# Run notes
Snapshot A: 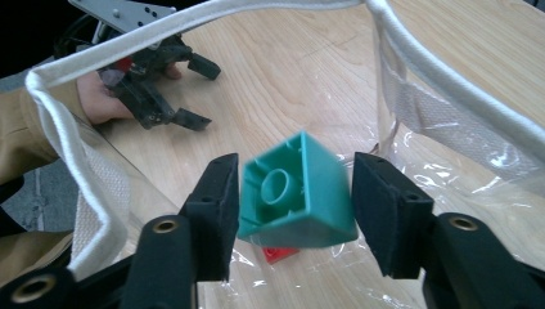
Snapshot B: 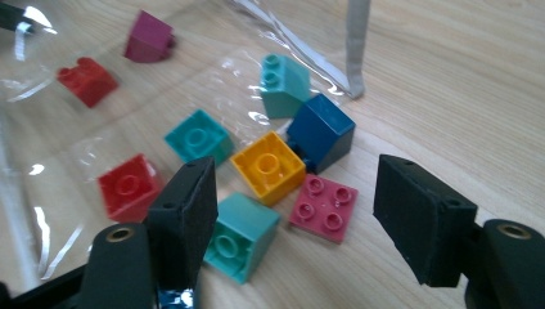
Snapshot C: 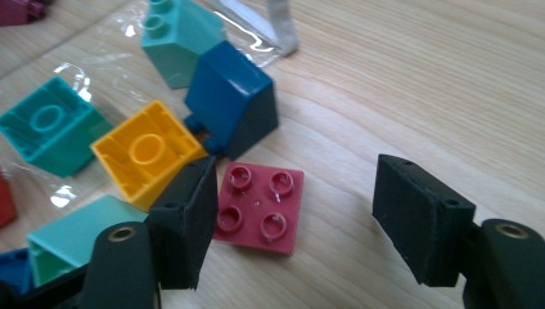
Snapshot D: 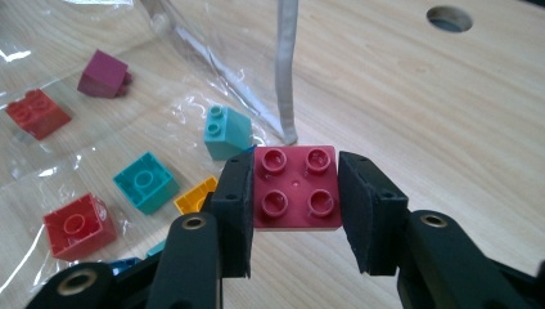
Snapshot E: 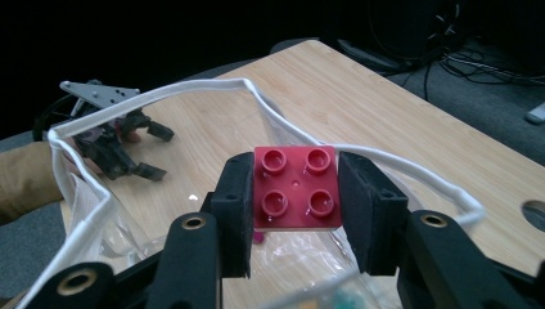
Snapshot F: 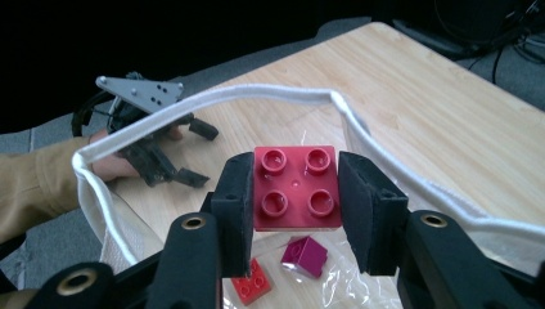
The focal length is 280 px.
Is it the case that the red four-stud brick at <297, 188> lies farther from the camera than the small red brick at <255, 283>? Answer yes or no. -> No
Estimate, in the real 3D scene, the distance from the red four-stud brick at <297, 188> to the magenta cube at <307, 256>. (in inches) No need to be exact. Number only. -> 8
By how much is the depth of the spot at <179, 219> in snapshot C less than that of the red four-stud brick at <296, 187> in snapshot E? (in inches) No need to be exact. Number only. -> 2
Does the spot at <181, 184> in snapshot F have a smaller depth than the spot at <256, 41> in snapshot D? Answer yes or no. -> No
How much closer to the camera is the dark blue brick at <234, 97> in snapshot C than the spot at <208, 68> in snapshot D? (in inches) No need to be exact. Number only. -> 7
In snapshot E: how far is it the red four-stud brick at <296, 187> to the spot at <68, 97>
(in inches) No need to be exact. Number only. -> 15
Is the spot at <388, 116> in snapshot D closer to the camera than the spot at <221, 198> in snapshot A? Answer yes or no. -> No
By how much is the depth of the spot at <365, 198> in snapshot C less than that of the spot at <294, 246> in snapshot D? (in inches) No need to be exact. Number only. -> 3
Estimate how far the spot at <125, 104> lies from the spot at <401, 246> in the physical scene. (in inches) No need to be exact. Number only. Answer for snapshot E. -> 11
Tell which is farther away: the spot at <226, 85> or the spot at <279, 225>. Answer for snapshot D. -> spot at <226, 85>
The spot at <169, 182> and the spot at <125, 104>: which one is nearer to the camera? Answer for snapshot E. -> spot at <125, 104>
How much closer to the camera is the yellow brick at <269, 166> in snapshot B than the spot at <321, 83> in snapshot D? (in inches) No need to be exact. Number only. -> 4
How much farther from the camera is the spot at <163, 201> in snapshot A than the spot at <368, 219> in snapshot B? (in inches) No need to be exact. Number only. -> 6
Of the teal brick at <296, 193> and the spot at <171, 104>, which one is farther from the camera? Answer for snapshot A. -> spot at <171, 104>
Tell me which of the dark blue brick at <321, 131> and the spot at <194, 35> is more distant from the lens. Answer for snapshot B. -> spot at <194, 35>
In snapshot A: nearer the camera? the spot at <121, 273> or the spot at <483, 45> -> spot at <121, 273>
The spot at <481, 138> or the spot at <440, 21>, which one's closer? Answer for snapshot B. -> spot at <481, 138>
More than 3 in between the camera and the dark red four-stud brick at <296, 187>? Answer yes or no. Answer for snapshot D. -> Yes
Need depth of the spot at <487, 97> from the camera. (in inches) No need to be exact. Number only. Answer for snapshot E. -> 57
